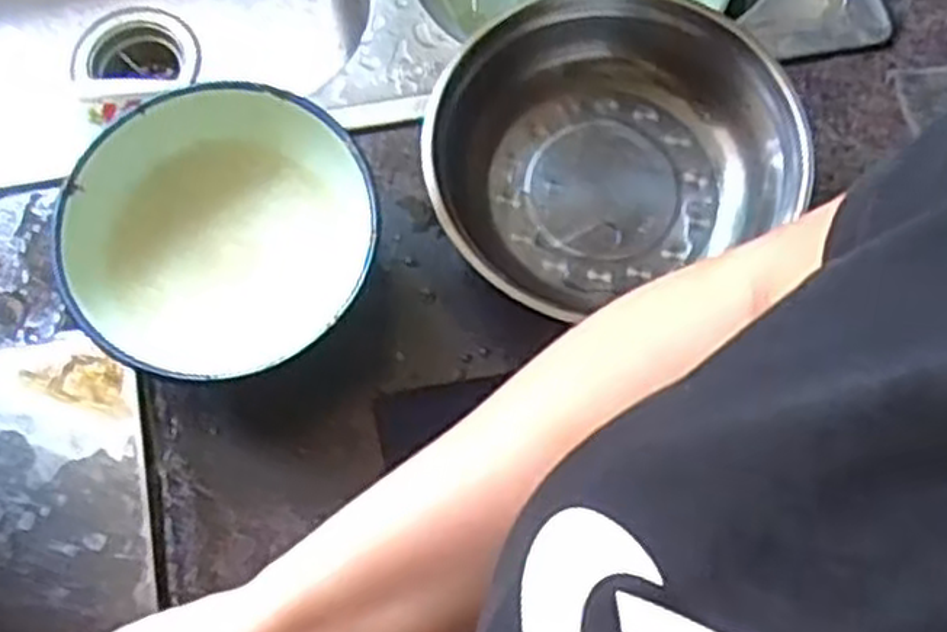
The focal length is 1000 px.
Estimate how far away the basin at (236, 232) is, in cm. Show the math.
Edges: (55, 232), (378, 232)
Real size ≈ 19.3 cm
Size in the image = 378 − 55 = 323 px
Depth = focal length × real size / size in the image = 1000 × 19.3 / 323 = 59.8 cm
